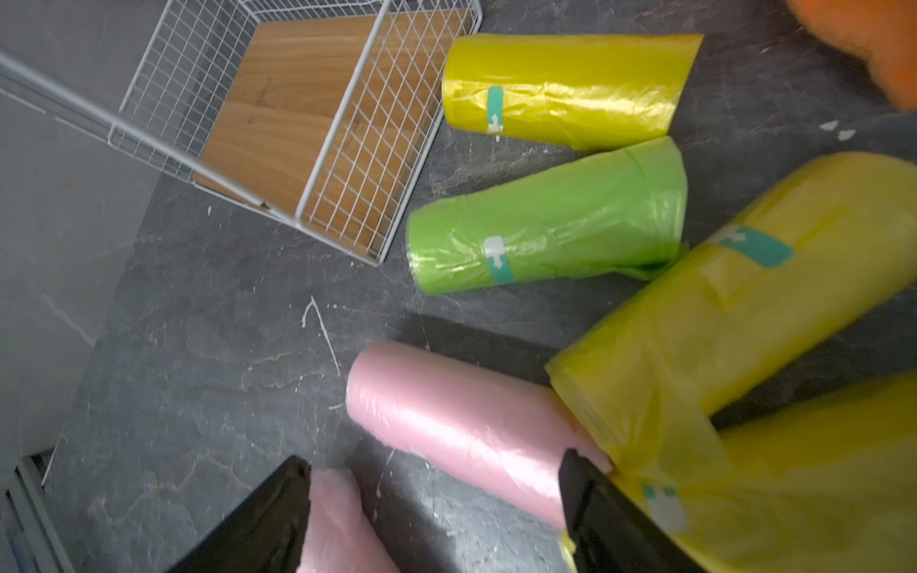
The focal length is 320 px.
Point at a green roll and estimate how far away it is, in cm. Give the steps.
Pixel: (590, 217)
Endpoints: (411, 268), (685, 201)
Apparent size = √((685 − 411)² + (268 − 201)²) = 282 px
Actual size ≈ 13.0 cm
Distance from the camera = focal length × actual size ÷ apparent size = 320 × 13.0 ÷ 282 = 14.8 cm
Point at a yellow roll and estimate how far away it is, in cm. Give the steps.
Pixel: (584, 92)
Endpoints: (442, 92), (681, 92)
Apparent size = 681 − 442 = 239 px
Actual size ≈ 12.4 cm
Distance from the camera = focal length × actual size ÷ apparent size = 320 × 12.4 ÷ 239 = 16.6 cm
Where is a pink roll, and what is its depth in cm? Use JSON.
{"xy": [488, 424], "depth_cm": 15.0}
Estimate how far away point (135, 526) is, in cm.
30.5
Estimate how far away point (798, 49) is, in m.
0.162
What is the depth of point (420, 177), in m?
0.246
